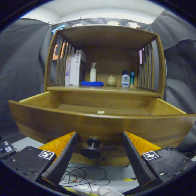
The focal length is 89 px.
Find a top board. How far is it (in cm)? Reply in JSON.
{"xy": [107, 36], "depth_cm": 42.3}
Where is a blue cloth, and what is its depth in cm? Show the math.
Pixel: (92, 83)
Edges: (80, 83), (103, 84)
Size in pixels = √((103 - 80)² + (84 - 83)²) = 23 px
True size ≈ 14.9 cm
Depth = focal length × true size / size in pixels = 89 × 14.9 / 23 = 57.7 cm
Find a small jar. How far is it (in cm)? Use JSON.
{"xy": [111, 80], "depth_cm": 62.7}
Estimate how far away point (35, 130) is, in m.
0.177
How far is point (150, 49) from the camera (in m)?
0.385
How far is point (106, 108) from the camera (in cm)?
46.2
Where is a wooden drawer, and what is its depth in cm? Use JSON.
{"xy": [102, 123], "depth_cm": 15.0}
